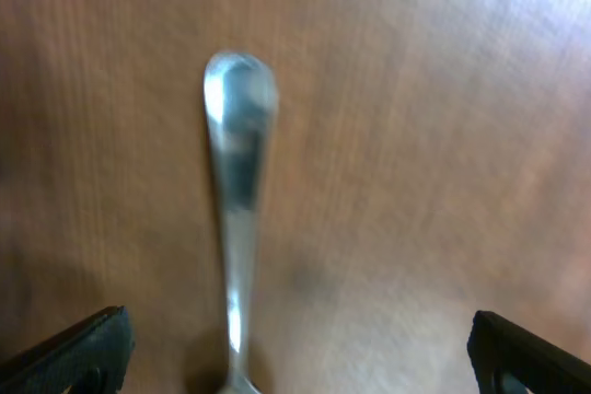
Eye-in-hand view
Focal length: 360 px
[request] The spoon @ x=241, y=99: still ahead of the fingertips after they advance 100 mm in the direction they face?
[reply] No.
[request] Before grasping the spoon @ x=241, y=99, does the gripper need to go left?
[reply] Yes.
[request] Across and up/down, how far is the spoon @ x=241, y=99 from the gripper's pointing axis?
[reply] Left: 18 mm and up: 52 mm.
